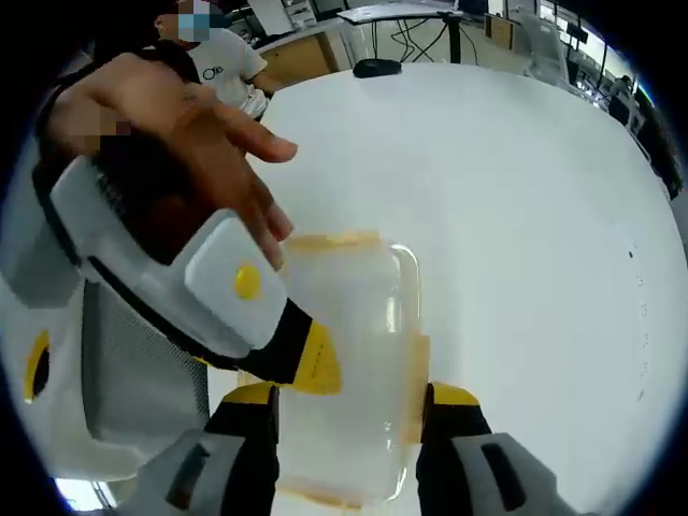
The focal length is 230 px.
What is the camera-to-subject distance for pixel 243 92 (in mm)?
538

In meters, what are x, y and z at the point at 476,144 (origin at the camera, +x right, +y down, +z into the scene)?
(0.169, -0.166, 0.221)

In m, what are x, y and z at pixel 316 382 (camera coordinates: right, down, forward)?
(-0.011, 0.042, 0.080)

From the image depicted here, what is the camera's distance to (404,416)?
0.160 metres

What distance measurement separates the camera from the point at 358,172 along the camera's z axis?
0.809 ft

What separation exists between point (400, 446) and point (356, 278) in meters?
0.162

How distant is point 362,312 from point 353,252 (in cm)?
5.9

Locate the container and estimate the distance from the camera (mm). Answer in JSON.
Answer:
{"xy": [349, 355], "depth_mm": 189}

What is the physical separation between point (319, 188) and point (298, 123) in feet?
0.576

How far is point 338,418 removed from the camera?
173 mm

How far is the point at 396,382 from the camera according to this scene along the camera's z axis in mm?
172

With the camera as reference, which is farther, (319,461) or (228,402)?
(319,461)

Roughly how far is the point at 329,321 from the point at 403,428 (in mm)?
119

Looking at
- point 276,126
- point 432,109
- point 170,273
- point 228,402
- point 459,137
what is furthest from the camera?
point 276,126

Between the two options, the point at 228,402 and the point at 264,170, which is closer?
the point at 228,402

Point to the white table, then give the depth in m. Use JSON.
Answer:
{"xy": [516, 194], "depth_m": 0.189}

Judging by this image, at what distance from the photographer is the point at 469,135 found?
0.227m

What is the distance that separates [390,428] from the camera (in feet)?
0.524

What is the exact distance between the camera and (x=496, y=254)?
18.0 cm
